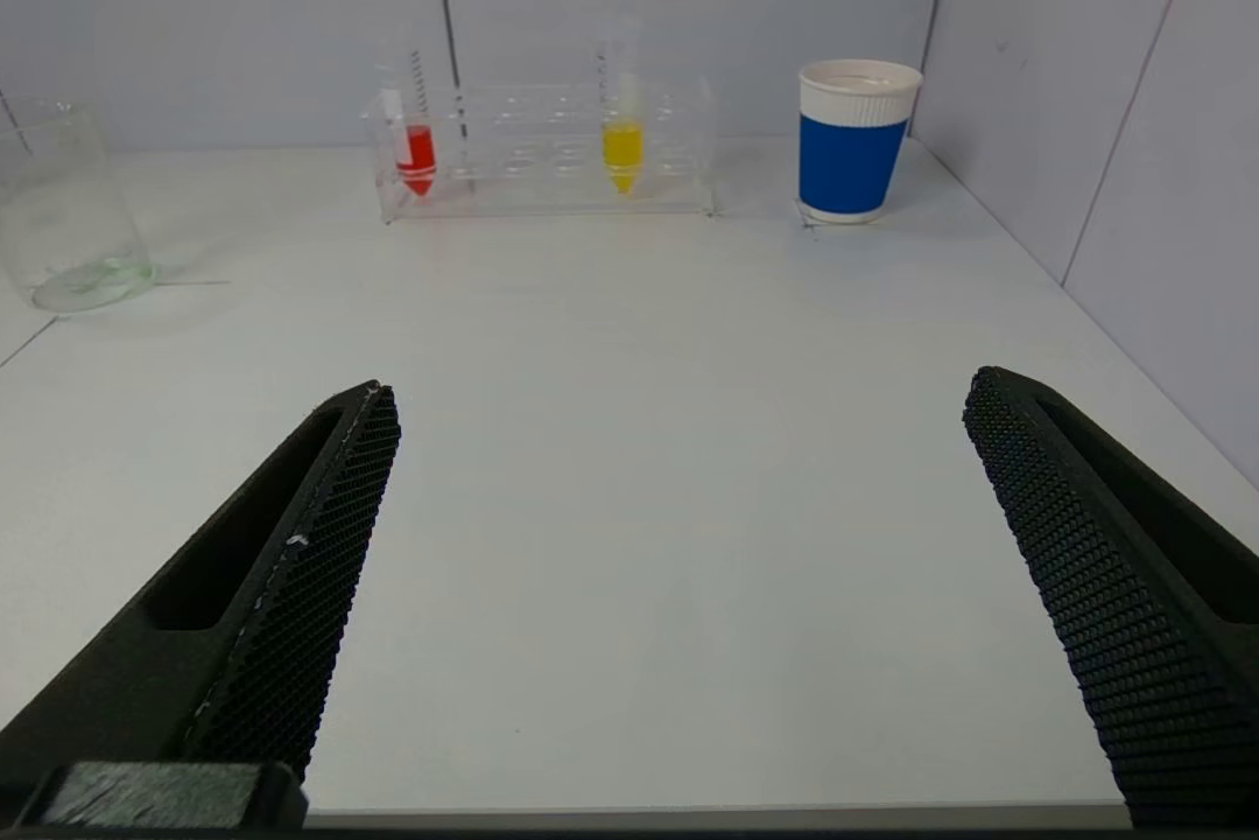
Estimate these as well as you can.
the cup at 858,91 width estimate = 6 cm
